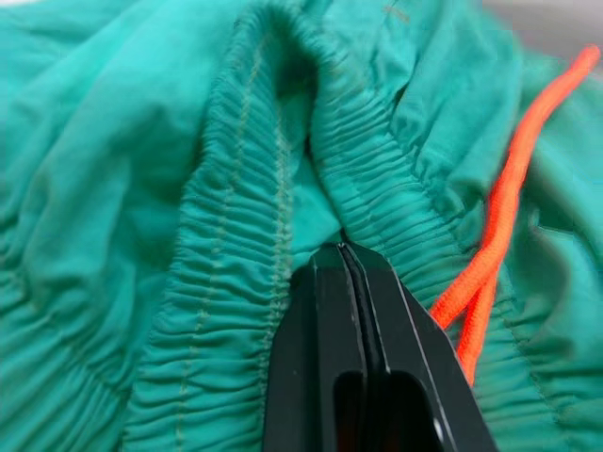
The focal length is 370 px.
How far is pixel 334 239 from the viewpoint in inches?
3.63

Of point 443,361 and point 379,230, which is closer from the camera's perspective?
point 443,361

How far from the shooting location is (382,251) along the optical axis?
93 millimetres

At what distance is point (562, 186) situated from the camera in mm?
95

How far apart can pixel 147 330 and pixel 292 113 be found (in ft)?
0.211

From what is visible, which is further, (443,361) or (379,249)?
(379,249)

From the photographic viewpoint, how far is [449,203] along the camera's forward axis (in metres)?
0.095

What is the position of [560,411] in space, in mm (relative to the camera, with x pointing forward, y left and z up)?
(74, -52, -38)

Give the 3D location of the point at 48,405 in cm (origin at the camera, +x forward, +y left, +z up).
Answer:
(6.7, 4.6, -3.3)

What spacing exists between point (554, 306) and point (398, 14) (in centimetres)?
9.6

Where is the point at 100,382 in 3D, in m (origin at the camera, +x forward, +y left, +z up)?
(0.073, 0.040, -0.031)

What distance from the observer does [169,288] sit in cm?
7.5

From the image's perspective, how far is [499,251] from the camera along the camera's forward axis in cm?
8.5

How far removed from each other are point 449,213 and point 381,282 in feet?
0.115

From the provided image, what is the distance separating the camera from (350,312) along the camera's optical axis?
0.218 ft

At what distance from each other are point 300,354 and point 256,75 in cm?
6.5

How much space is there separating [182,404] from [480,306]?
6.5 centimetres

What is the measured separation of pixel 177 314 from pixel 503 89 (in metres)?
0.107

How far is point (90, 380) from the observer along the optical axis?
7.3 centimetres

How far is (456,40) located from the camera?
0.386 ft
